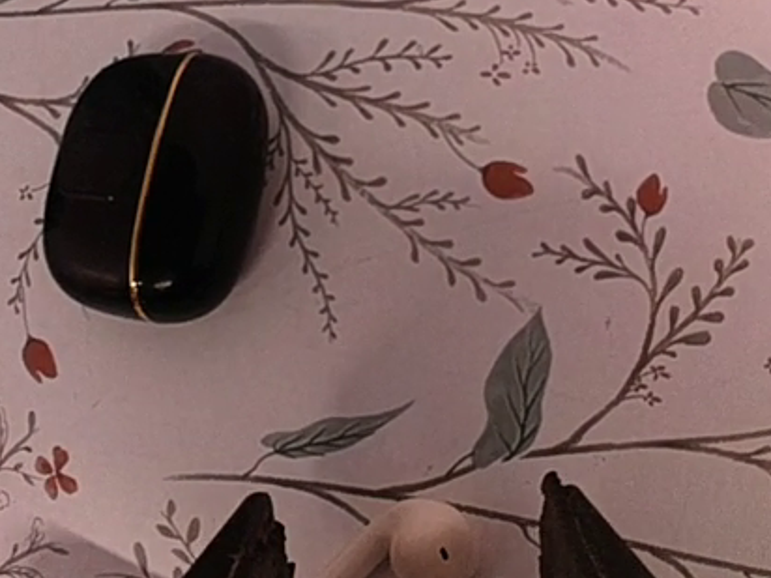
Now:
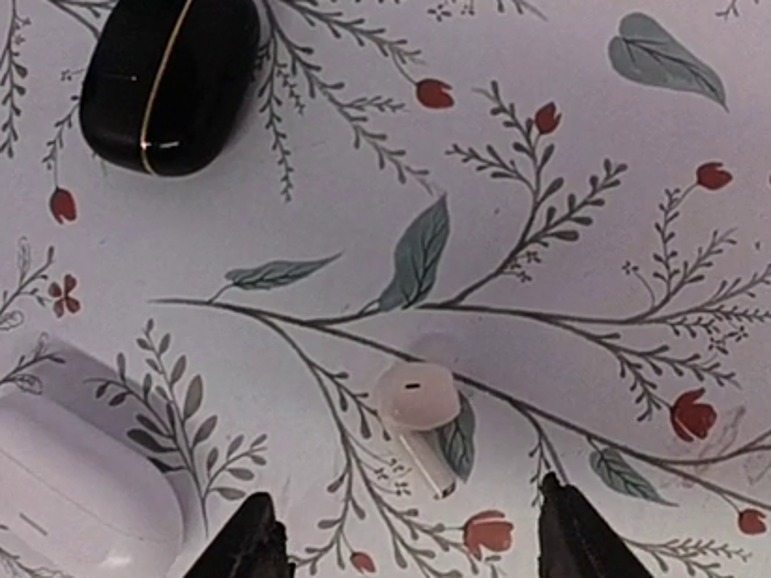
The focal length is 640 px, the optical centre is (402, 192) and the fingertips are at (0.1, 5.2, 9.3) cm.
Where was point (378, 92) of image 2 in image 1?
[433, 185]
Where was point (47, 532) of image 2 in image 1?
out of view
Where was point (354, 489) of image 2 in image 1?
out of view
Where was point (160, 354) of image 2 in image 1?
[189, 543]
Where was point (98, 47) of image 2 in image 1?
[60, 156]
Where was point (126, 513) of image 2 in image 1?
out of view
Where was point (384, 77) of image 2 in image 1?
[438, 165]
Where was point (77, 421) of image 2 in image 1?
out of view
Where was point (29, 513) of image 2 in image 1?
out of view
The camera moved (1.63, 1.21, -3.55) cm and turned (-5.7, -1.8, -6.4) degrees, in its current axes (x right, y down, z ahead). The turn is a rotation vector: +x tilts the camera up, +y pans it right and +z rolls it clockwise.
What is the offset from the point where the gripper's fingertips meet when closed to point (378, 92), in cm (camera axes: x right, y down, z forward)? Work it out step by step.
Same point in image 1: (433, 185)
Lens distortion: small
With the camera's turn undone = (433, 185) rotated by (5.7, 1.8, 6.4) degrees = (458, 126)
Disparity in x = 458 − 378 = 80 px
Pixels from centre = 458 − 402 = 56 px
Depth = (focal length × move right − pixels from centre × move ahead) ÷ disparity = (640 × 1.63 − 56 × (-3.55)) ÷ 80 = (1043.2 − (-198.8)) ÷ 80 = 1242 ÷ 80 = 15.5 cm
Right of the camera = (x − centre x) × depth ÷ focal length = (378 − 402) × 15.5 ÷ 640 = -0.6 cm
Down from the camera = (y − centre y) × depth ÷ focal length = (92 − 192) × 15.5 ÷ 640 = -2.4 cm
From the fingertips = (right, down, depth) − fingertips = (-0.6, -2.4, 15.5) − (0.1, 5.2, 9.3) = (-0.7, -7.6, 6.2) cm
Would closing now pinch that exact spot? no
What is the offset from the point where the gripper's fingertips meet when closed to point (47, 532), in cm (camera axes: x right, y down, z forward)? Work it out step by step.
Same point in image 1: out of view, so can't triangulate
Depth ≈ 12.4 cm
Right of the camera ≈ -8.7 cm
Down from the camera ≈ 8.3 cm
From the fingertips = (right, down, depth) − fingertips = (-8.7, 8.3, 12.4) − (0.1, 5.2, 9.3) = (-8.8, 3.1, 3.1) cm
Would closing now pinch that exact spot? no
